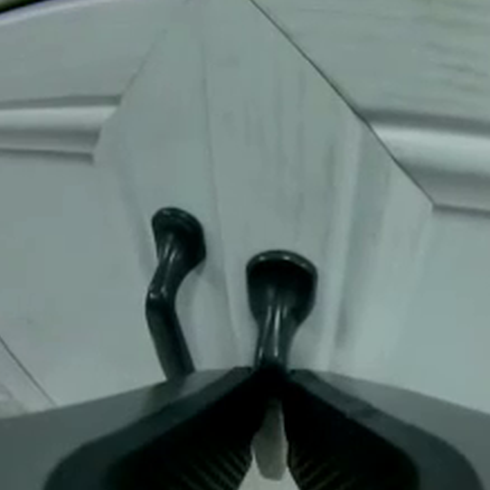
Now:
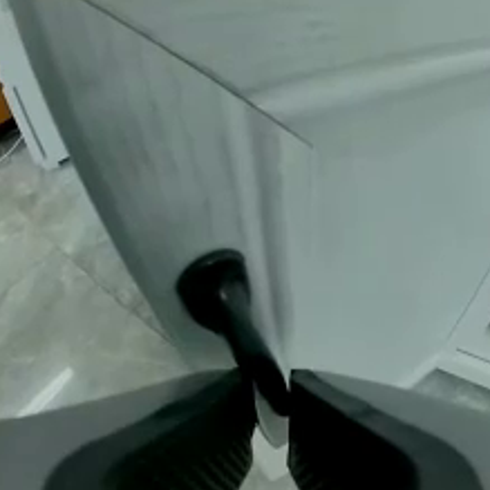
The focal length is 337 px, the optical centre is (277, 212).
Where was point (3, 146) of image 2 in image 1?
out of view
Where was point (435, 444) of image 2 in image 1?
on the gripper
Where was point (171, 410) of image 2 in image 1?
on the gripper
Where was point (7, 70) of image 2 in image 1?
out of view
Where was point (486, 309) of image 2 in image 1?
out of view
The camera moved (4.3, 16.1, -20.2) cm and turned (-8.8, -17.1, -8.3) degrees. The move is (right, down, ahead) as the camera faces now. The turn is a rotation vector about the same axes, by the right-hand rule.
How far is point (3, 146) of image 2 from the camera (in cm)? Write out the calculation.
Match in image 1: out of view, so can't triangulate
Depth ≈ 160.5 cm
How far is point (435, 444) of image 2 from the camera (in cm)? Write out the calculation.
Match in image 1: it moves with the camera, so can't triangulate
Depth ≈ 5.7 cm
